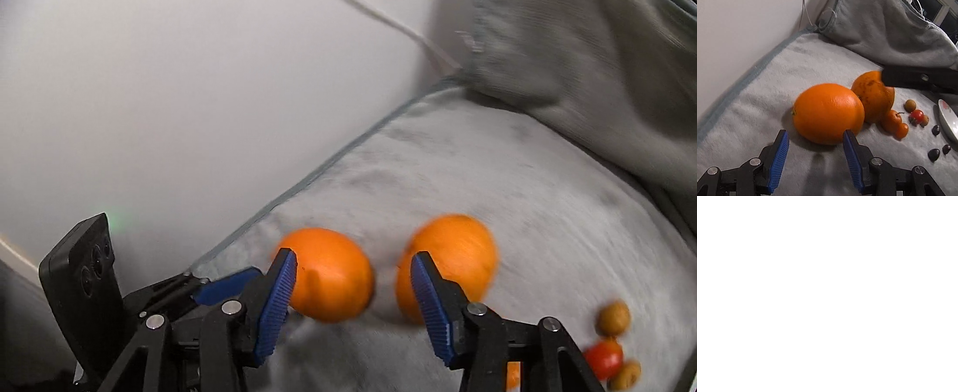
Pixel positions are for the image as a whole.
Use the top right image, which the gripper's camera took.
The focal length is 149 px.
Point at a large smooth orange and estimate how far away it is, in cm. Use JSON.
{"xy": [828, 113], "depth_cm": 12.8}
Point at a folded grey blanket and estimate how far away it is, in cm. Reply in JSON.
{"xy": [886, 23], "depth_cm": 32.1}
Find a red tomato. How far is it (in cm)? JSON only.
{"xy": [917, 116], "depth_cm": 24.5}
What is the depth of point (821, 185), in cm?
12.3
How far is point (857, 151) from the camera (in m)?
0.086
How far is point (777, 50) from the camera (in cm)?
24.9
